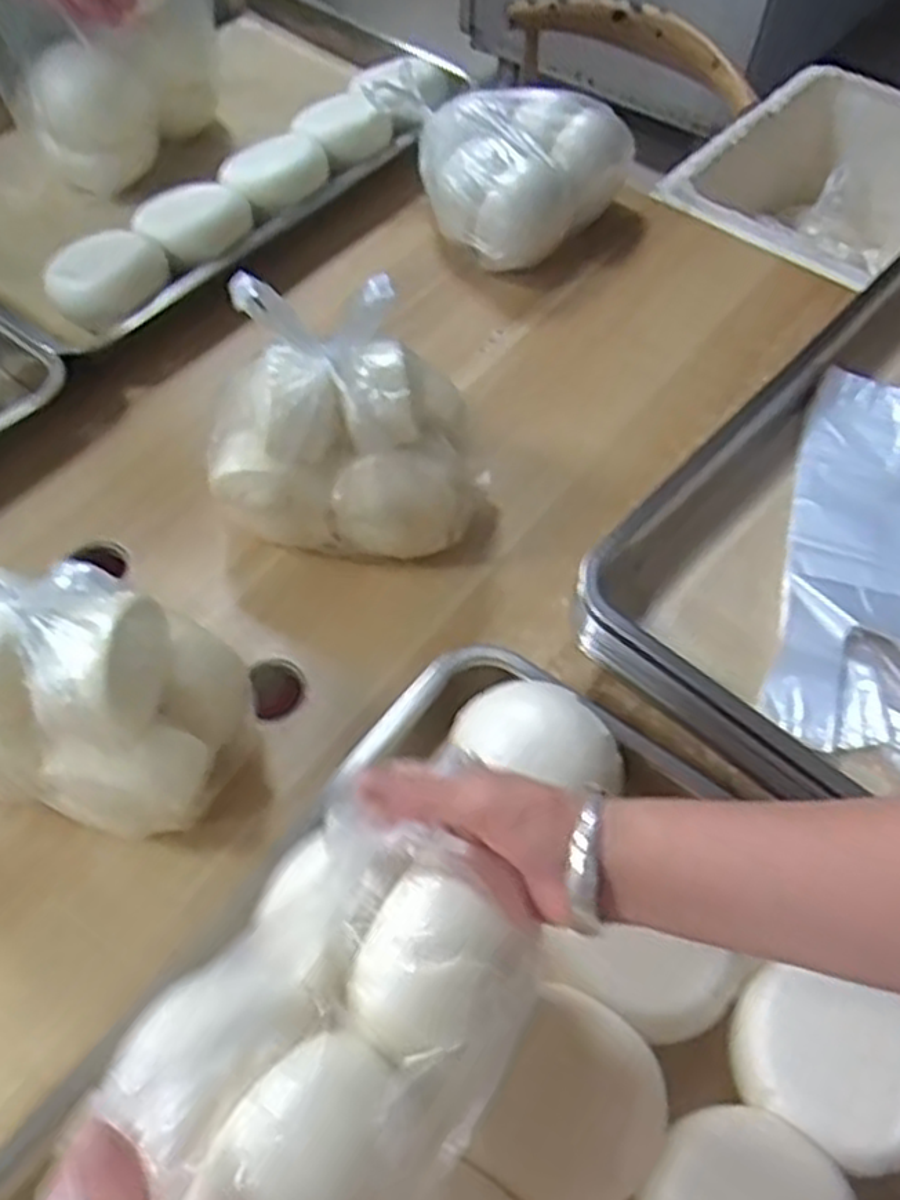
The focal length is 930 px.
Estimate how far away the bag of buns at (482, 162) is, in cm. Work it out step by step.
Edges: (362, 87), (633, 159)
True span ≈ 28.7 cm
Span in the image = √((633 − 362)² + (159 − 87)²) = 280 px
Depth = focal length × true span ÷ span in the image = 930 × 28.7 ÷ 280 = 95.3 cm
